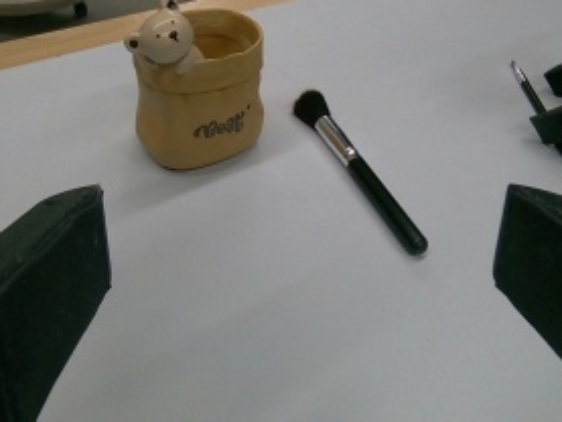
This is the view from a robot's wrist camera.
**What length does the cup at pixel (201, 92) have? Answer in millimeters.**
101 mm

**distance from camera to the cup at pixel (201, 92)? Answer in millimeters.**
249 mm

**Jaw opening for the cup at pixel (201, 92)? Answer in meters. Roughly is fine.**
0.07 m

